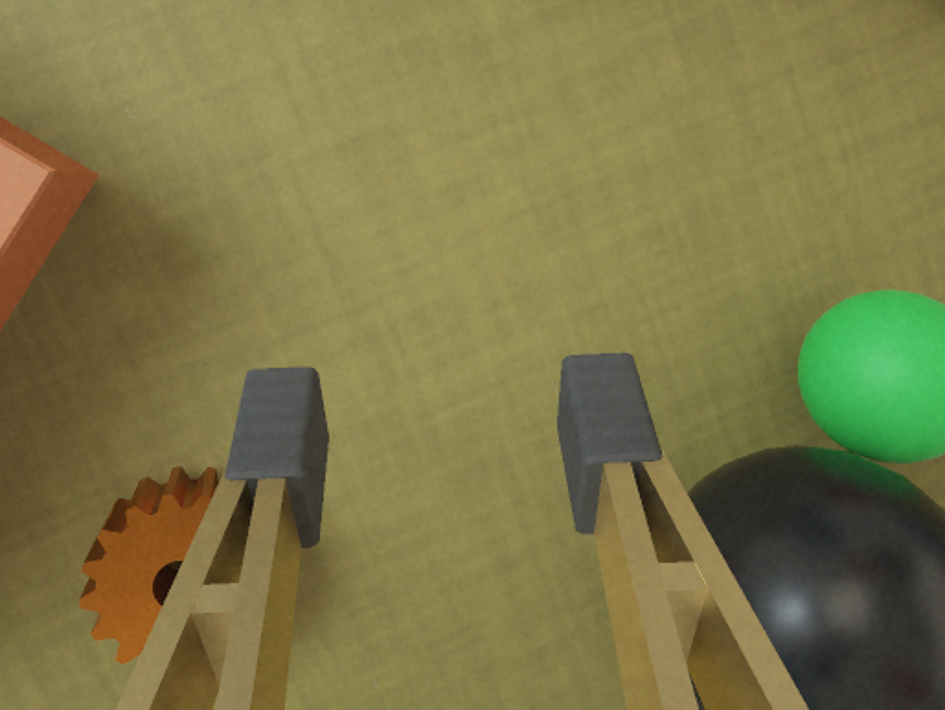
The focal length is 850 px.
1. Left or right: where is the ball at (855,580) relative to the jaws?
right
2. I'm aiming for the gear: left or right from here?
left
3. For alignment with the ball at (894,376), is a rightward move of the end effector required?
yes
